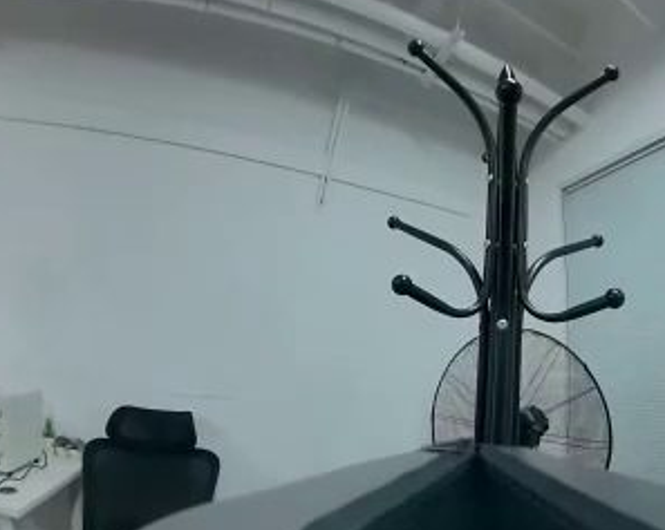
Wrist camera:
What distance is the stand at (491, 280) from the camera at? Measure in m. A rough figure will do.
Answer:
0.3 m
Is the point at (607, 365) nearer than 0.63 m to the camera or not?
(1) Yes
(2) No
Answer:
(2) No
Which one is closer to the lens, the point at (184, 430) or the point at (171, 224), in this image?
(1) the point at (171, 224)
(2) the point at (184, 430)
Answer:
(2) the point at (184, 430)
I need the actual distance from the stand at (491, 280) to the point at (184, 430), not the on-screen one.
(1) 0.9 m
(2) 2.0 m
(3) 3.0 m
(4) 1.4 m
Answer:
(4) 1.4 m
Could you work out the distance between the point at (444, 130) and the point at (625, 23)?
(1) 3.0 m
(2) 1.4 m
Answer:
(2) 1.4 m
Which is closer to the camera if you compare the point at (576, 16) and the point at (625, 23)?
(1) the point at (576, 16)
(2) the point at (625, 23)
Answer:
(2) the point at (625, 23)
